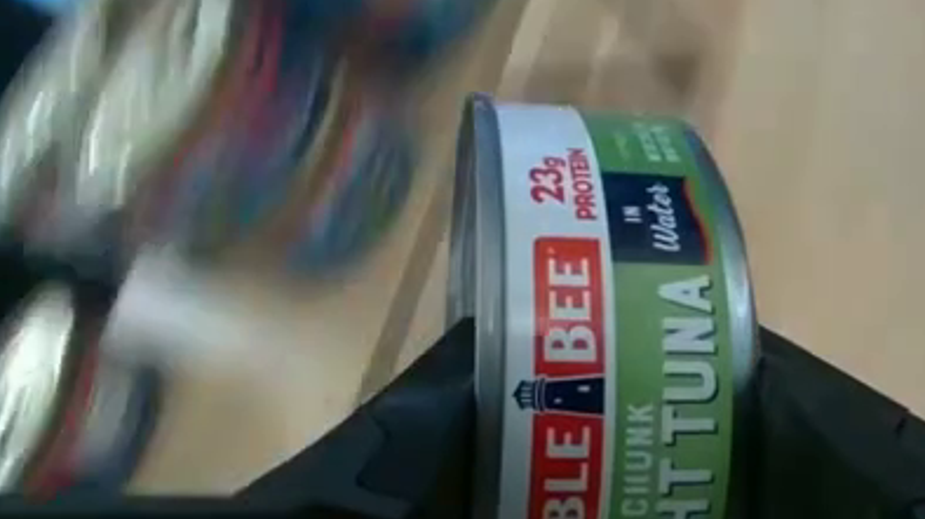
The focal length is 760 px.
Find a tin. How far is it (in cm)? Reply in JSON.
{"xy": [597, 252], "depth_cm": 8.7}
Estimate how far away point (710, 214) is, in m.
0.093
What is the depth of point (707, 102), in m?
0.401
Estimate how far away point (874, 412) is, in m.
0.076
